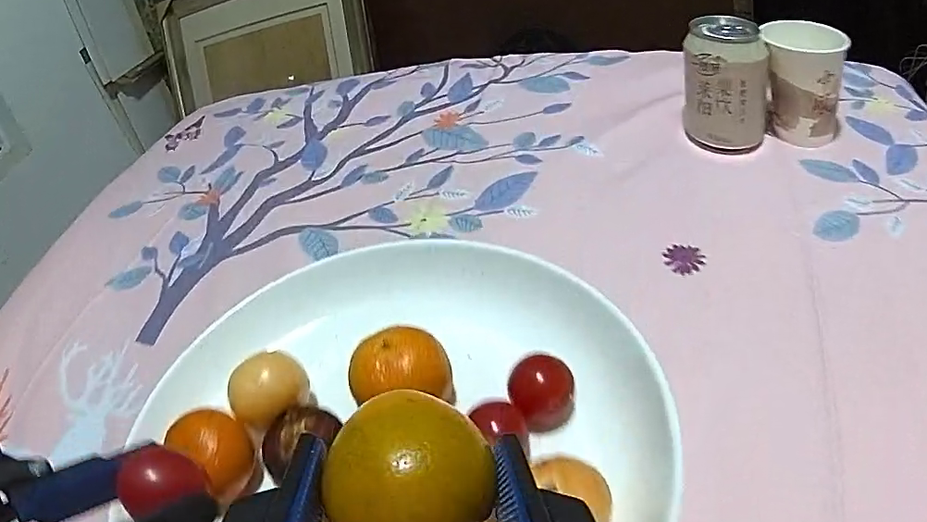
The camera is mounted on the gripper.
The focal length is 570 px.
Input: open gripper how much for the shiny red tomato near (543, 387)?
Output: 27 mm
Input: How far away from the viewer does the shiny red tomato near (543, 387) sit?
Output: 233 mm
Input: Depth-wise, which is further back, the white plate or the orange fruit near (399, 358)?
Output: The white plate
